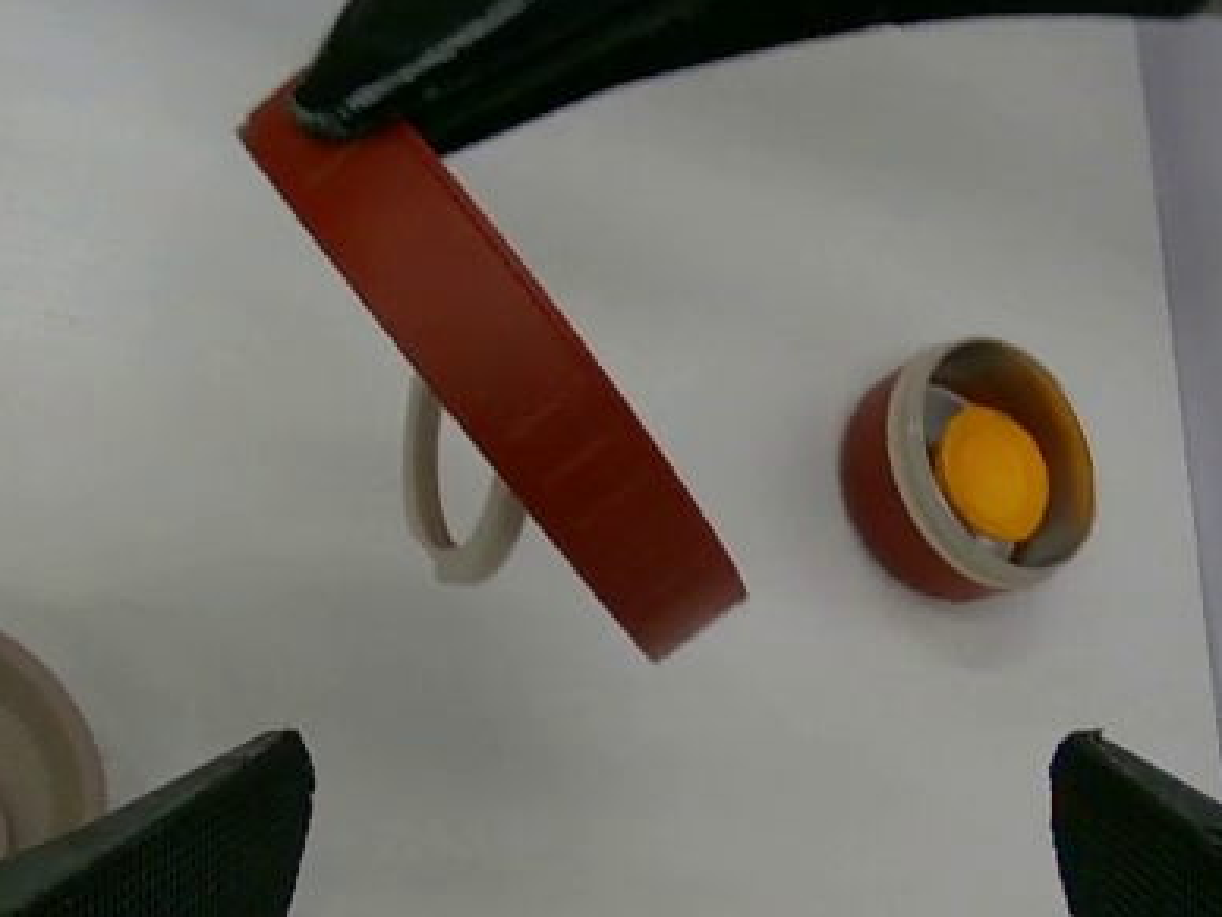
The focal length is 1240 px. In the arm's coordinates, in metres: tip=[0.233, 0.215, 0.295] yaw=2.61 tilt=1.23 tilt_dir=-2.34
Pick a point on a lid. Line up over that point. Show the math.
Lid: pixel (388, 212)
Spot straight below the gripper: (168, 886)
Gap right in the image ≈ -0.035 m, after correcting for the viewing angle (in raw pixels, the point is right of the landing spot)
Gap up in the image ≈ 0.075 m
Image right, in the arm's axes = (cos(yaw), sin(yaw)) = (cos(2.61), sin(2.61)) = (-0.862, 0.507)
Image up, in the arm's axes = (-sin(yaw), cos(yaw)) = (-0.507, -0.862)
Move = gap right × image right + gap up × image up = -0.035 × (-0.862, 0.507) + 0.075 × (-0.507, -0.862) = (-0.008, -0.082) m
Goal = tip + move = (0.233, 0.215) + (-0.008, -0.082) = (0.225, 0.133) m
Length of the move = √((-0.008)² + (-0.082)²) = 0.082 m
Lined up to begin with (within 0.02 m)? 0.082 ≥ 0.02, so no
